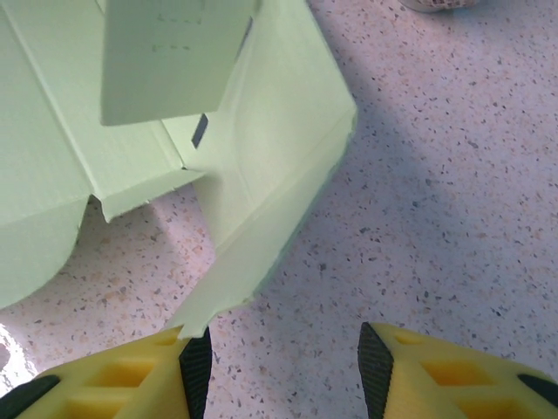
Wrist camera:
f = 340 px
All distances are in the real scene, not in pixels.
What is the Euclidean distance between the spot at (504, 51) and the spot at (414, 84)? 0.082 metres
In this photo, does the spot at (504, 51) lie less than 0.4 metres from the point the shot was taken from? Yes
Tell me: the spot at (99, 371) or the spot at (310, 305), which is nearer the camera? The spot at (99, 371)
